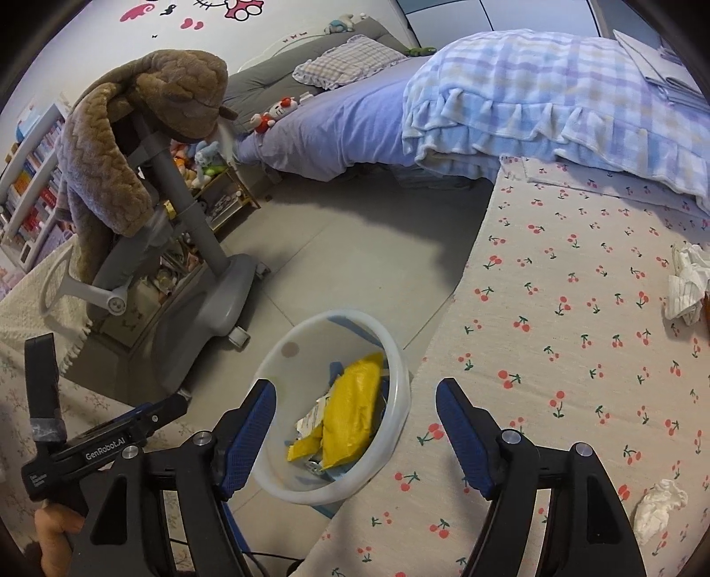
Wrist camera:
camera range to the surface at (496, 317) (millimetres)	196
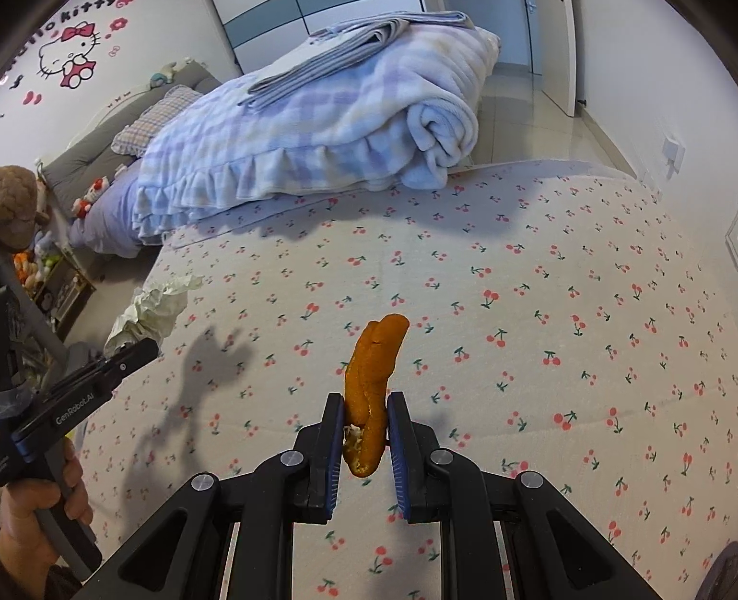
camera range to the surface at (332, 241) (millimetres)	308
